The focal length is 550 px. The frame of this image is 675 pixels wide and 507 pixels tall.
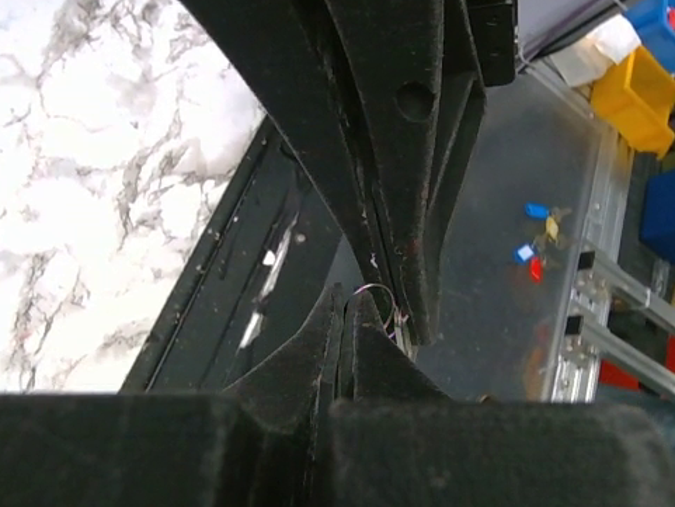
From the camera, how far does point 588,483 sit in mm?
30

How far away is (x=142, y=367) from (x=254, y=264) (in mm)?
149

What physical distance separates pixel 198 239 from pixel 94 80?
0.606ft

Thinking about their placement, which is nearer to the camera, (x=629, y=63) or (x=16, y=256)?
(x=16, y=256)

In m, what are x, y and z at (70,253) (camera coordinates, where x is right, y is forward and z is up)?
(-0.241, 0.513, 0.000)

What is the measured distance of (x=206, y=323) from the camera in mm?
561

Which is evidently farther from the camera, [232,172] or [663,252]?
[663,252]

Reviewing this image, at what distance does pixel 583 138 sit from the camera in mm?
906

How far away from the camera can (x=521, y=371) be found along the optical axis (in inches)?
29.57

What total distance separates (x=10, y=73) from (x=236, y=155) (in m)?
0.22

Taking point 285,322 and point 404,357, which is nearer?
point 404,357

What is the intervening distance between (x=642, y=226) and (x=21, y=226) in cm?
242.9

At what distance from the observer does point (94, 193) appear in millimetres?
531

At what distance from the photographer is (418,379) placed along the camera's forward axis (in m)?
0.09

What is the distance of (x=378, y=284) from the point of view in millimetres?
151

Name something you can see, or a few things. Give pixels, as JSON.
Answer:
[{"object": "keyring", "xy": [376, 297]}]

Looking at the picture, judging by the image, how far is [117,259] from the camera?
53.1 cm

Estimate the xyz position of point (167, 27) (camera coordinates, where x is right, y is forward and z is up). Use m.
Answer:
(-0.182, 0.592, 0.243)
